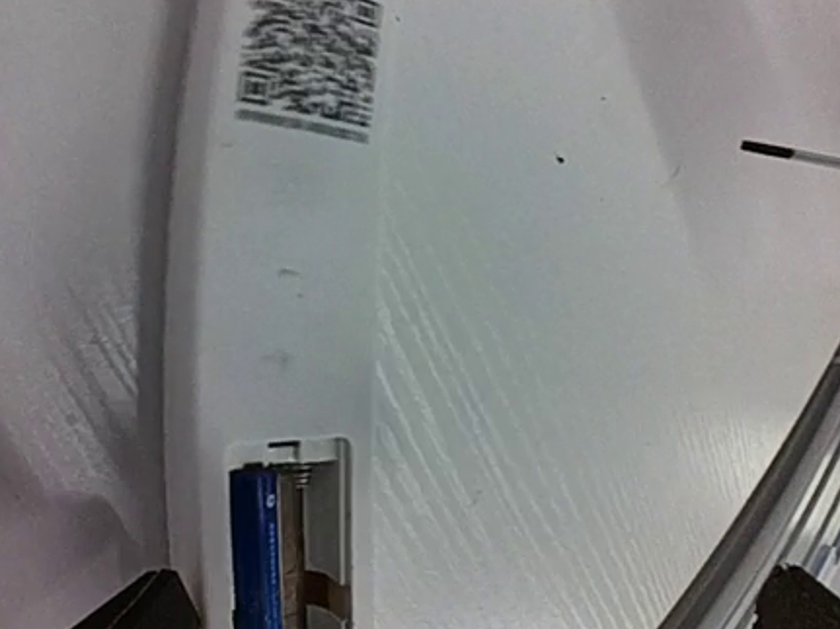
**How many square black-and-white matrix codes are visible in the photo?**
There is one such code visible.

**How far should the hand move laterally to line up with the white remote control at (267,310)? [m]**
Left: 0.034 m.

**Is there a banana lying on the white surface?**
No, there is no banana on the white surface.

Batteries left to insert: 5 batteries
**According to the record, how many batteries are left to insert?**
5 batteries

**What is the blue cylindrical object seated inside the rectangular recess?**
A battery

